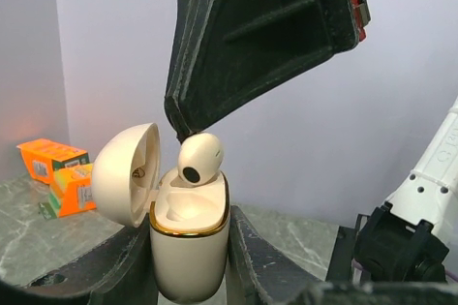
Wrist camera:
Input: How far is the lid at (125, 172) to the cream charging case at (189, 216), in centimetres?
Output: 2.4 cm
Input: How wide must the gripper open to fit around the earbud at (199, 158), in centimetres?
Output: 1.5 cm
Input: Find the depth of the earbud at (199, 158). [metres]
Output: 0.120 m
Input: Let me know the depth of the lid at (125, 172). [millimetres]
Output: 99 mm
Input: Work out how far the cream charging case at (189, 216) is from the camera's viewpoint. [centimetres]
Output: 11.1 cm
